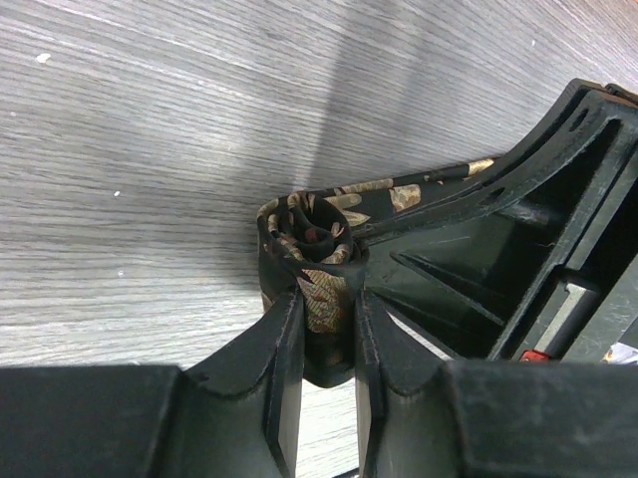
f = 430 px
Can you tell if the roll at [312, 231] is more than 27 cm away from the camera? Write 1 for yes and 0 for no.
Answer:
0
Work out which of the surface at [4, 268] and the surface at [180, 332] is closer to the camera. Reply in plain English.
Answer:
When the surface at [4, 268] and the surface at [180, 332] are compared by distance to the camera, the closer is the surface at [4, 268].
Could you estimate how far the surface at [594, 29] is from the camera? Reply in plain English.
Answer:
The distance between the lens and the surface at [594, 29] is 29.6 cm.
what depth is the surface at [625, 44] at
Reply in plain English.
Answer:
In camera coordinates, the surface at [625, 44] has a depth of 33.0 cm.
